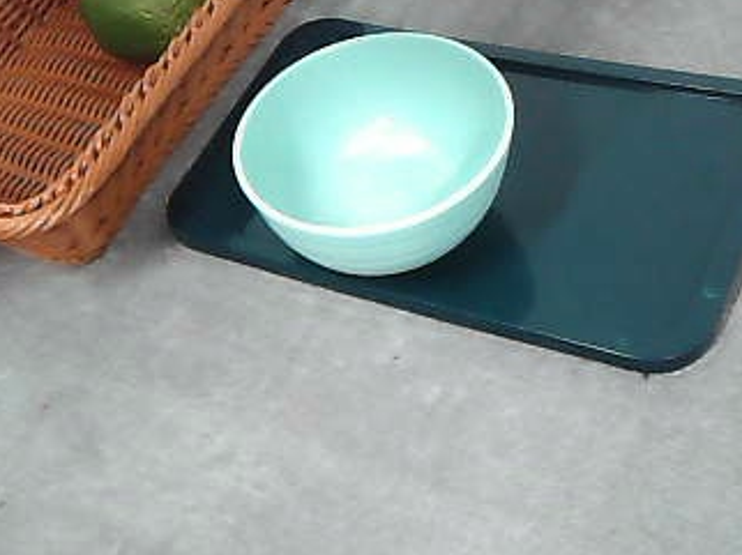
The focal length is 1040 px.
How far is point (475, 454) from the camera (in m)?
0.412
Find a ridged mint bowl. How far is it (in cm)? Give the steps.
Pixel: (374, 146)
Edge pixels: (285, 241), (476, 51)
Apparent span = √((476 - 285)² + (241 - 51)²) = 269 px
Real span ≈ 12.0 cm
Distance = focal length × real span / apparent span = 1040 × 12.0 / 269 = 46.4 cm
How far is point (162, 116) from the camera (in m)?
0.505
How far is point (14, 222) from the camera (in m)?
0.450
